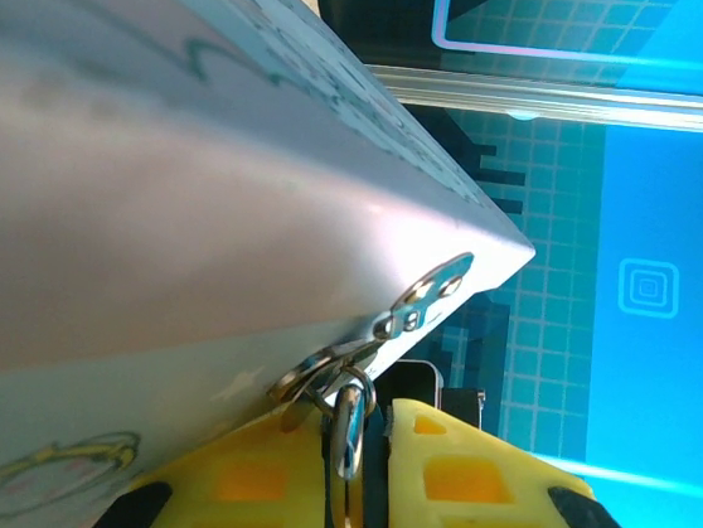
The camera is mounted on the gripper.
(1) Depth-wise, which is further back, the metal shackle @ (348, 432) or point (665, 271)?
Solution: That would be point (665, 271).
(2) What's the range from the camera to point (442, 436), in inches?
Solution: Around 3 inches.
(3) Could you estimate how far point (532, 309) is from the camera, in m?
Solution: 0.67 meters from the camera.
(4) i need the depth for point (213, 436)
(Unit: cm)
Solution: It's about 8 centimeters away.
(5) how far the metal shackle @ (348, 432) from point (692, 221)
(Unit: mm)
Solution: Best guess: 766 millimeters.
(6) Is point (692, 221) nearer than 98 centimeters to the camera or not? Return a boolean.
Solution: true
